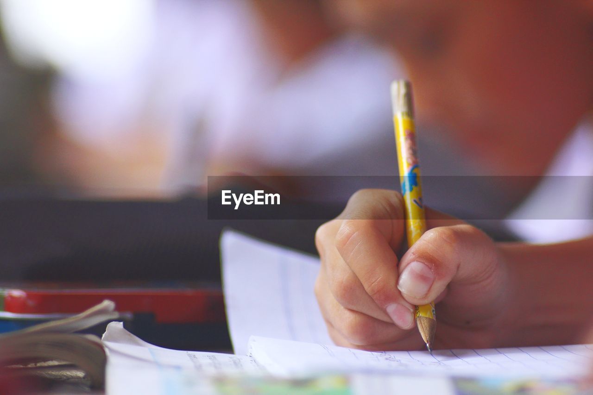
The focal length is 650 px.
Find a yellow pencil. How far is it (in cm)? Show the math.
Position in the image: (410, 187)
Opposite edges: (398, 80), (432, 351)
Apparent size = √((432 - 398)² + (351 - 80)²) = 273 px
Real size ≈ 12.5 cm
Depth = focal length × real size / apparent size = 650 × 12.5 / 273 = 29.8 cm
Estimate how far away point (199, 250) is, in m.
0.366
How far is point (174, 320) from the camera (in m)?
0.303
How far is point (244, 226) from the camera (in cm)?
41.1
